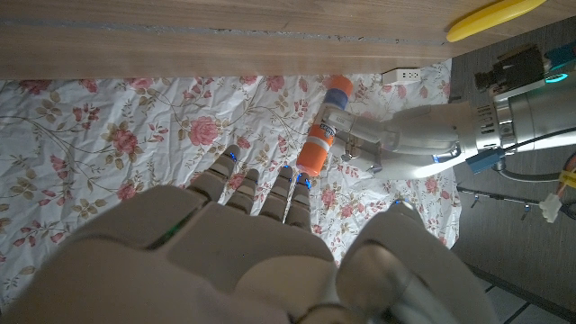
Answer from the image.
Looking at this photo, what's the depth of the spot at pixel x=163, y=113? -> approx. 55.2 centimetres
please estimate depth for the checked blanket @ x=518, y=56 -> not in the image
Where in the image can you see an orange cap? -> x=315, y=155
